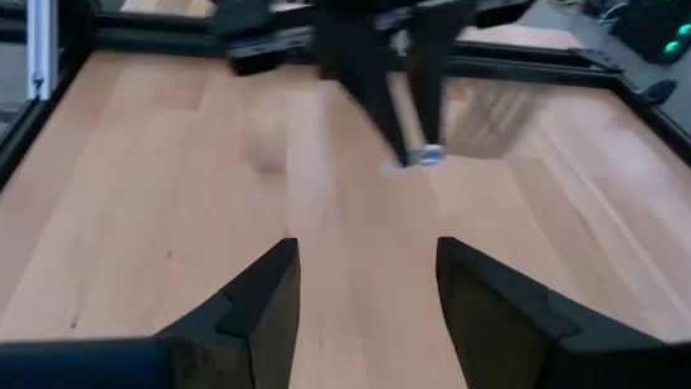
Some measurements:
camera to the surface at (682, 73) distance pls 289.4 cm.
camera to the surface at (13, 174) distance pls 33.3 cm.
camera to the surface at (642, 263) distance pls 37.6 cm.
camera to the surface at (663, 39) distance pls 283.0 cm.
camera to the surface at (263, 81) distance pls 48.6 cm.
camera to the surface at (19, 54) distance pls 45.2 cm.
